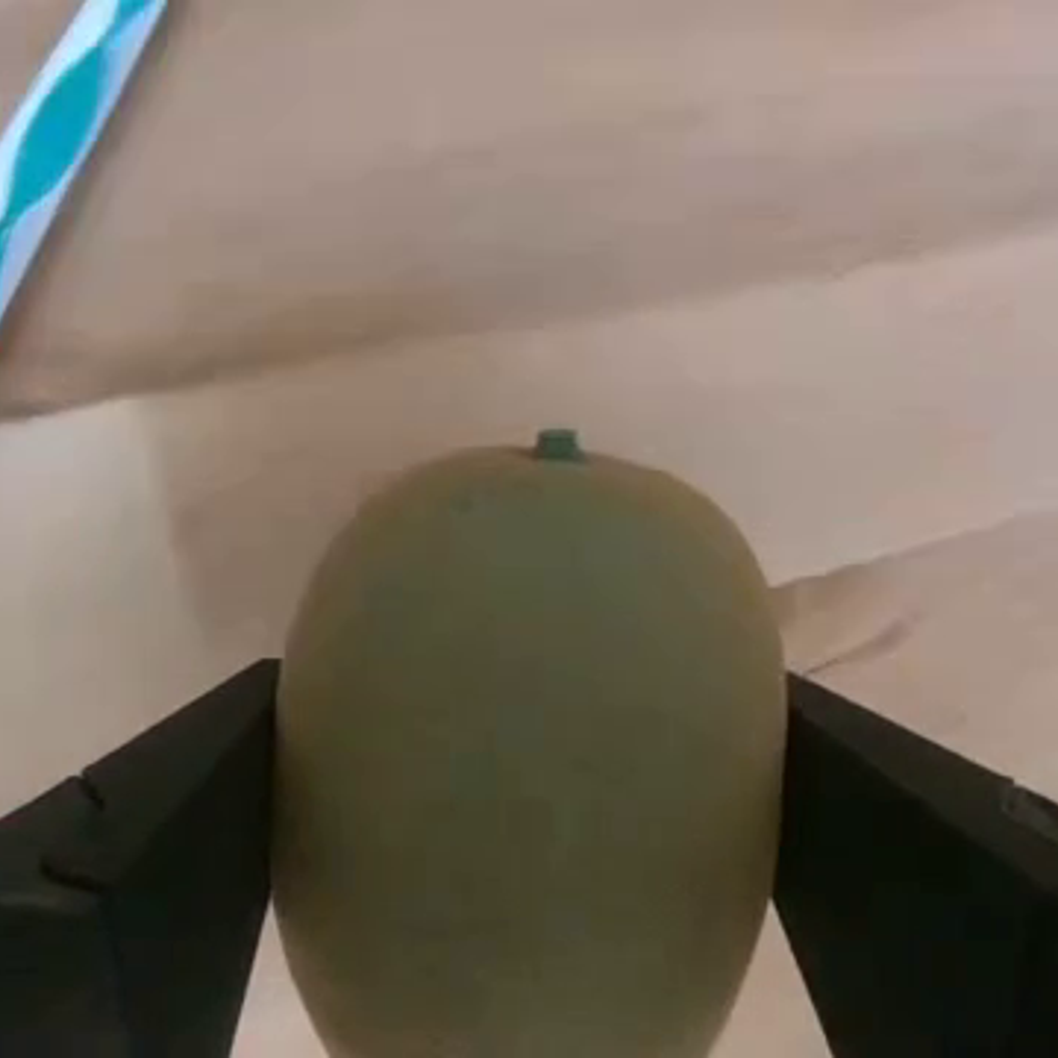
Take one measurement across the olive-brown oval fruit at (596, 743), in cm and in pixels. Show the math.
Physical size ~ 4.5 cm
Edges: (277, 743), (783, 743)
Size in the image = 783 - 277 = 506 px
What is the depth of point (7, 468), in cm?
11.5
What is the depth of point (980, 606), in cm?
14.3
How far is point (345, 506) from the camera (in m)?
0.123
